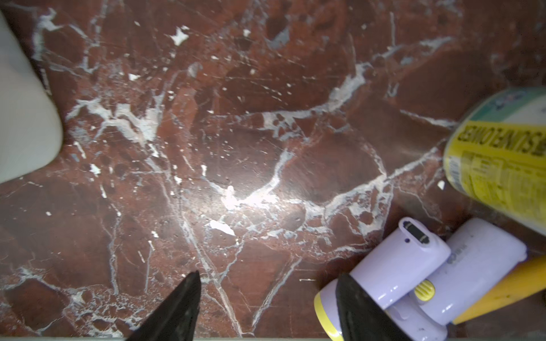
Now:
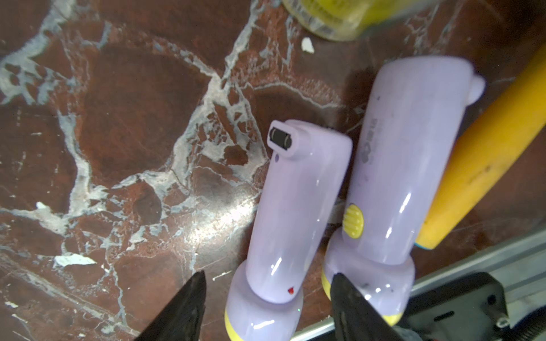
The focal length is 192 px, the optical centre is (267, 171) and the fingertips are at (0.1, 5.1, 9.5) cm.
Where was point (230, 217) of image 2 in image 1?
[337, 249]
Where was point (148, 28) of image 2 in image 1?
[366, 136]
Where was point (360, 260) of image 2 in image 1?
[420, 313]
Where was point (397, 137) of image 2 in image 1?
[476, 262]
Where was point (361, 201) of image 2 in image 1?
[436, 282]
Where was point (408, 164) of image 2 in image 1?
[476, 278]
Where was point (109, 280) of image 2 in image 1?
[233, 249]
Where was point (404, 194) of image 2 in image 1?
[466, 292]
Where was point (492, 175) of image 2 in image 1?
[508, 300]
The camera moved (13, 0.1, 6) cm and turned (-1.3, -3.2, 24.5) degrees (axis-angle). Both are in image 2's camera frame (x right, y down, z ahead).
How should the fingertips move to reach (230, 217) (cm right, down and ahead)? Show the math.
In image 1: (337, 249)
Lens distortion: small
Without the rotation = (337, 249) rotated by (1.3, 3.2, -24.5) degrees = (374, 207)
Shift in x = 374 − 230 = 144 px
Pixels from centre = 374 − 267 = 107 px
Depth = (focal length × move right − pixels from centre × move ahead) / shift = (192 × 13 − 107 × 6) / 144 = (2496 − 642) / 144 = 1854 / 144 = 12.9 cm
Right of the camera ≈ -2.5 cm
Down from the camera ≈ 2.9 cm
From the fingertips = (right, down, depth) − fingertips = (-2.5, 2.9, 12.9) − (0.1, 5.1, 9.5) = (-2.6, -2.2, 3.4) cm
Between the fingers? no
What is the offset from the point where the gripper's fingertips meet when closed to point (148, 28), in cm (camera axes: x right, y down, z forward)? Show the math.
In image 1: (366, 136)
Lens distortion: small
Without the rotation = (366, 136) rotated by (1.3, 3.2, -24.5) degrees = (355, 89)
Shift in x = 355 − 148 = 207 px
Pixels from centre = 355 − 267 = 88 px
Depth = (focal length × move right − pixels from centre × move ahead) / shift = (192 × 13 − 88 × 6) / 207 = (2496 − 528) / 207 = 1968 / 207 = 9.5 cm
Right of the camera ≈ -5.9 cm
Down from the camera ≈ -6.6 cm
From the fingertips = (right, down, depth) − fingertips = (-5.9, -6.6, 9.5) − (0.1, 5.1, 9.5) = (-6.0, -11.7, 0.0) cm
Between the fingers? no
